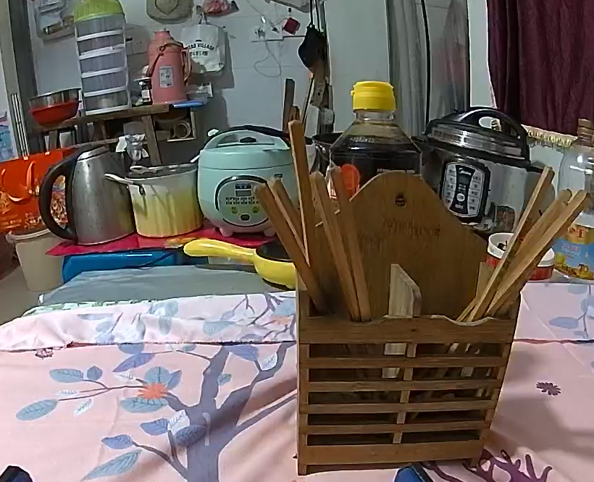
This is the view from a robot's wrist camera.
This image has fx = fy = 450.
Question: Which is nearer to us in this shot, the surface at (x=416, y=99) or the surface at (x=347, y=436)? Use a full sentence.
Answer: Comparing the surface at (x=416, y=99) and the surface at (x=347, y=436), the smaller distance from the camera belongs to the surface at (x=347, y=436).

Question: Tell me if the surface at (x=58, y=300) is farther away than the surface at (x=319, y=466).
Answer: yes

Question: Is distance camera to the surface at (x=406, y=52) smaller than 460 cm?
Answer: yes

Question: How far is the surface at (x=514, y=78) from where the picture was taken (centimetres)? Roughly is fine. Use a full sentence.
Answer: In camera coordinates, the surface at (x=514, y=78) has a depth of 98 cm.

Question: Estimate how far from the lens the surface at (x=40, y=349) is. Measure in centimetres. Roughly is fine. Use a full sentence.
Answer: The surface at (x=40, y=349) has a depth from the camera of 45 cm.

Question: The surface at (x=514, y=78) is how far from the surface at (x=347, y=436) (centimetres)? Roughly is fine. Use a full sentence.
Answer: A straight line from the surface at (x=347, y=436) to the surface at (x=514, y=78) would be 103 cm long.

